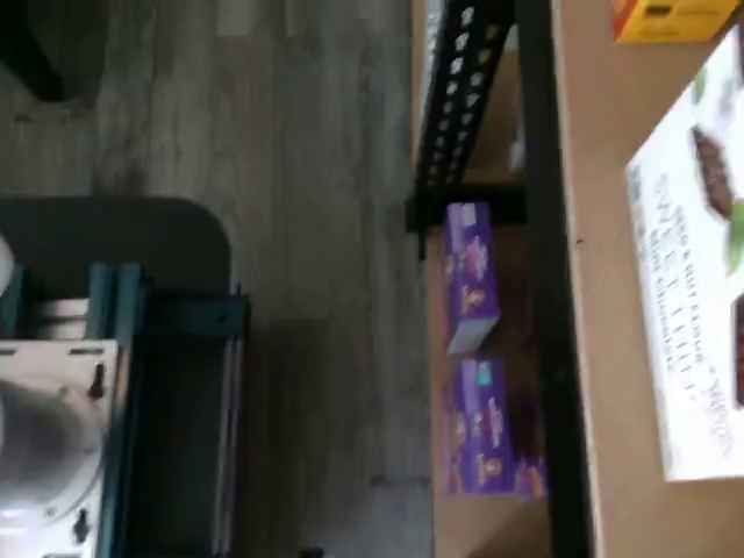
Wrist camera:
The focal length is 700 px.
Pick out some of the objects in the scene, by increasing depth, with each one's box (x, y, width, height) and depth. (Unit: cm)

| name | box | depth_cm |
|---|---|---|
| black metal shelf frame | [406, 0, 188, 558] | 64.1 |
| purple box | [443, 358, 72, 136] | 74.2 |
| purple box | [444, 202, 56, 153] | 79.6 |
| purple box | [515, 457, 33, 43] | 84.8 |

